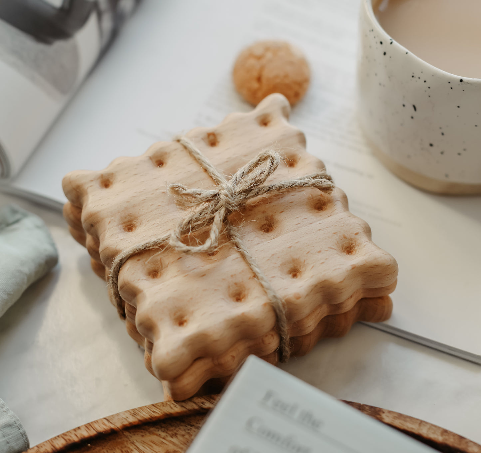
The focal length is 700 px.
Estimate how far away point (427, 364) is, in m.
0.292
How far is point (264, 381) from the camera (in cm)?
22.1
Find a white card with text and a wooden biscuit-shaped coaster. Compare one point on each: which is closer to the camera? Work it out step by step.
White card with text: pixel (292, 419), depth ≈ 21.6 cm
Wooden biscuit-shaped coaster: pixel (222, 279), depth ≈ 25.4 cm
Compare the depths: 21.6 < 25.4
Closer: white card with text
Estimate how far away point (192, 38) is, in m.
0.389
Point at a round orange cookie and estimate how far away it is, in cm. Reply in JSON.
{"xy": [271, 72], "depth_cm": 34.5}
